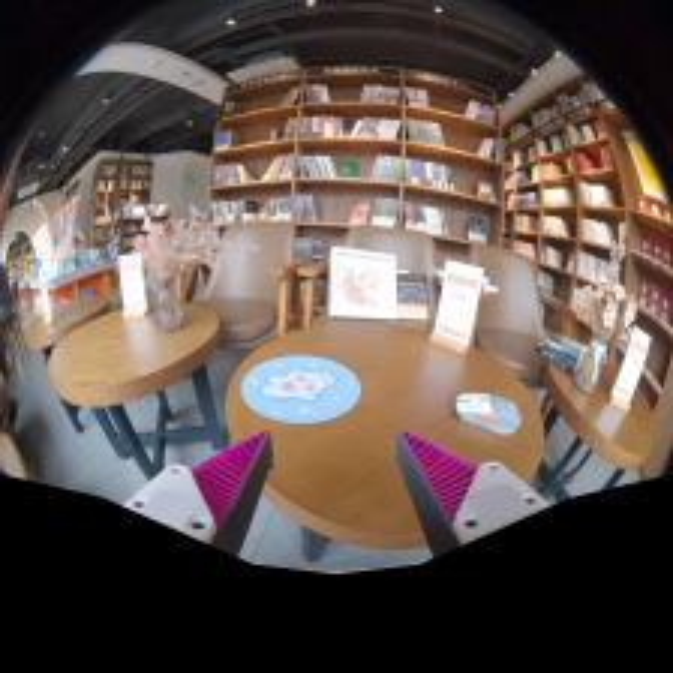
The round blue mat seen at (301, 386) is less than 0.8 m from camera, true? Yep
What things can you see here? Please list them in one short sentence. I can see wooden tables, chairs, bookshelves full of books, dried flowers in vases, stand-up cards, a framed picture, a computer mouse and a round mat.
What is the distance between the camera and the round wooden table seen at (362, 452), in metres? Roughly is fine. Roughly 0.3 m.
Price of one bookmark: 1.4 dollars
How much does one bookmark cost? 1.4 dollars
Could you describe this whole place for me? This looks like a bookshop or library with a seating area, where tall wooden shelves of books line the walls. Wooden tables and brownish chairs fill the foreground, with dried flowers and stand-up cards on some of the tables. Two gripper fingers with magenta ridged pads reach in from the bottom of the view.
Q: distance between the point at (344, 133) and the round wooden table seen at (362, 452), in metres? Roughly is fine. It's about 2.3 m.
What's the spatial distance between the stand-up card seen at (133, 286) and the round blue mat seen at (301, 386), in metres? Roughly is fine. Best guess: 0.7 m.
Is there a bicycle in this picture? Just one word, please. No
